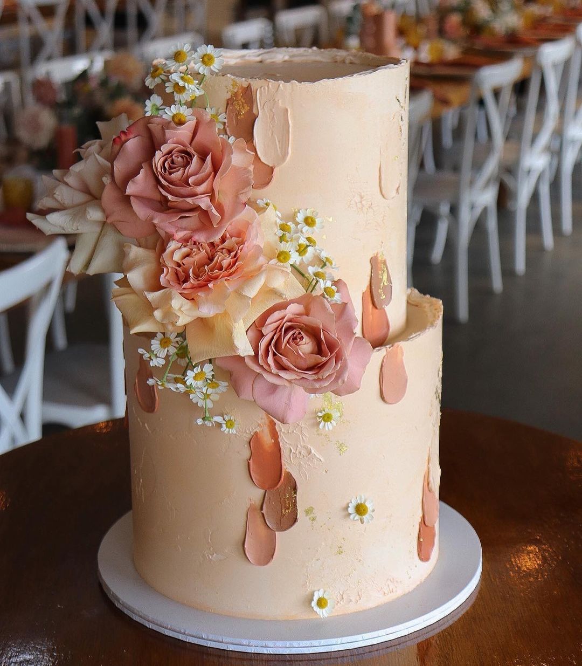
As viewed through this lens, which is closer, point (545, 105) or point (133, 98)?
point (133, 98)

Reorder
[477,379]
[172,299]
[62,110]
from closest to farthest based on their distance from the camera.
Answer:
[172,299]
[62,110]
[477,379]

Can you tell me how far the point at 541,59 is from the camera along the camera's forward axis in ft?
12.3

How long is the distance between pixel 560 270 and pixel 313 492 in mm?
3472

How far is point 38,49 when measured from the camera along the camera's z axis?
6.16 meters

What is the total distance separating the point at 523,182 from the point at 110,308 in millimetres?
2574

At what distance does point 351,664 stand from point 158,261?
1.27 ft

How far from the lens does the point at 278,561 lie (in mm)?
840

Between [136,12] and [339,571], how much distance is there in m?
6.22

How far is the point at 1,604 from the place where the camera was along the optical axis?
0.88 metres

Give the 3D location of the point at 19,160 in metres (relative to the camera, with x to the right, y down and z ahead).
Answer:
(-0.74, -0.47, 2.52)

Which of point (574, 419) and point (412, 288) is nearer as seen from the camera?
point (412, 288)

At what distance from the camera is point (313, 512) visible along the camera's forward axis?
32.8 inches

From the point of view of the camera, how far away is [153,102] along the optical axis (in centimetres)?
76

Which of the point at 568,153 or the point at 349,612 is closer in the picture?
the point at 349,612

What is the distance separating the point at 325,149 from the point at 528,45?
4159 millimetres

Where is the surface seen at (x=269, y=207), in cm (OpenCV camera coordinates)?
(-2, -10, 75)

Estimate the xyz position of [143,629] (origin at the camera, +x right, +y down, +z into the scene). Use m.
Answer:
(-0.14, 0.27, 0.85)

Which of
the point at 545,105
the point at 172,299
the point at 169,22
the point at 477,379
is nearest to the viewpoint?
the point at 172,299

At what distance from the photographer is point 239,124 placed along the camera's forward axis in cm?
77

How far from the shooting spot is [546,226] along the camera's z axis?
4383mm

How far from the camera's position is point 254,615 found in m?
0.85

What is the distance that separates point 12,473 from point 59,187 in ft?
1.56
